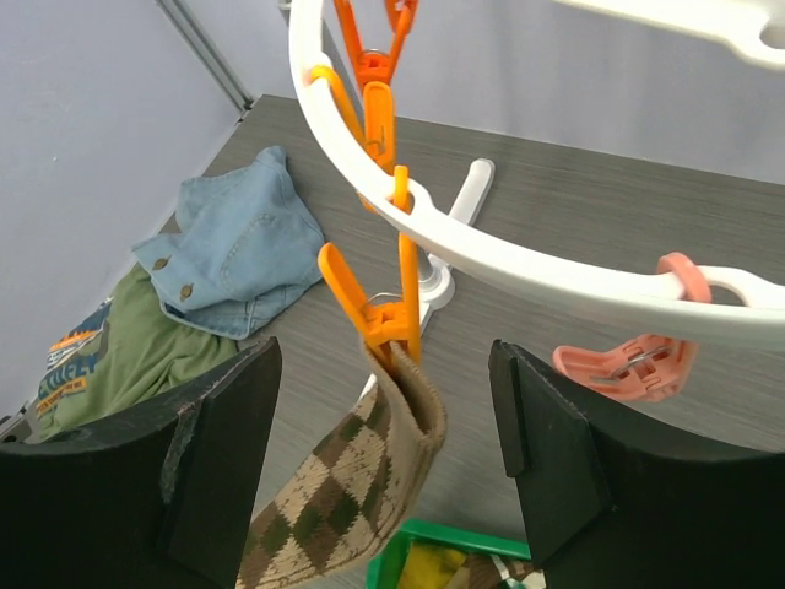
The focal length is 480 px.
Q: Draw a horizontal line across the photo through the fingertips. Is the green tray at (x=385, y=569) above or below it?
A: below
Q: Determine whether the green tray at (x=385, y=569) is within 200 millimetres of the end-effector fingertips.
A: no
